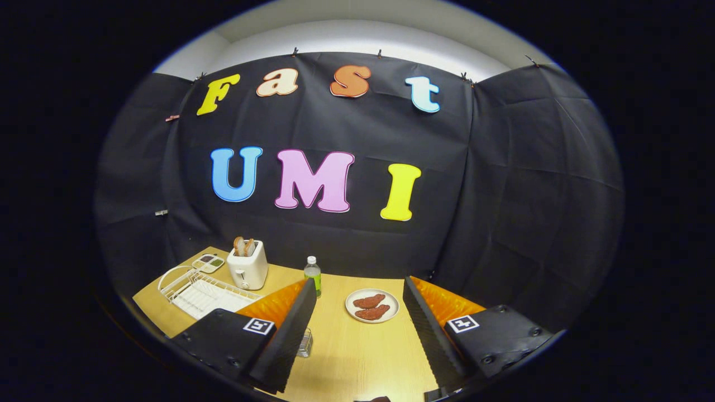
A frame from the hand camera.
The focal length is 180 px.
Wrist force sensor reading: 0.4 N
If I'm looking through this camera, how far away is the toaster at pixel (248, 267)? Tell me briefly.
555 mm, roughly.
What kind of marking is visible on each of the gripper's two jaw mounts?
A black-and-white square fiducial marker
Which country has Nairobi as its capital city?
Kenya
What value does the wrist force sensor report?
0.4 N
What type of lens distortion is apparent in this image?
Fisheye distortion
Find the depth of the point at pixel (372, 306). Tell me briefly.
I'd say 601 mm.
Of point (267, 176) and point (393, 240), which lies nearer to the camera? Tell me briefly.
It looks like point (267, 176) is nearer.
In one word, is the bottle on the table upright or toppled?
Upright
